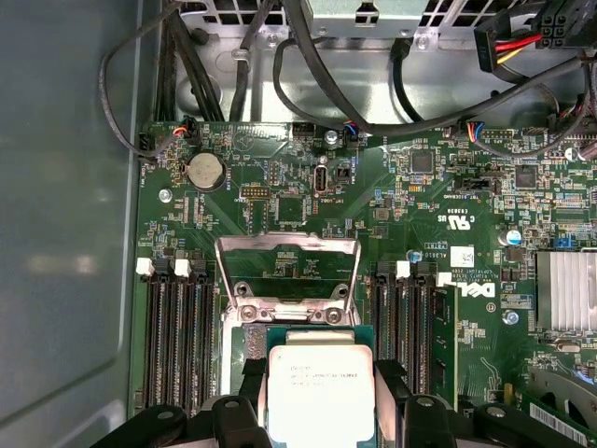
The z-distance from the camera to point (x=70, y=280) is 15.7 cm.
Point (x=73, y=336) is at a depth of 16.0 cm.
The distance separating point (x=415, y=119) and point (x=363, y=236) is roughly 7.6 cm.
